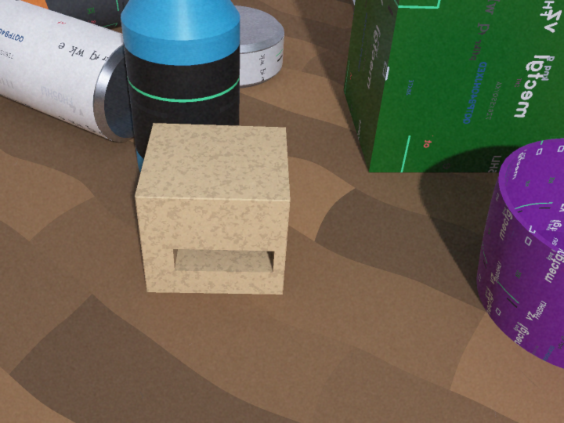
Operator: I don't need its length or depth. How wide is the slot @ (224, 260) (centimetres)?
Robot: 1.4 centimeters
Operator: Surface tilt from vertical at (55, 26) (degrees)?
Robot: 80 deg
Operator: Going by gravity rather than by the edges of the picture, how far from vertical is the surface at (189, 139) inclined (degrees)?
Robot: 90 deg
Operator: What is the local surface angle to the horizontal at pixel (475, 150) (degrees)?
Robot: 90 deg
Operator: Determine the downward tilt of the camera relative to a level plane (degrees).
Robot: 40 deg
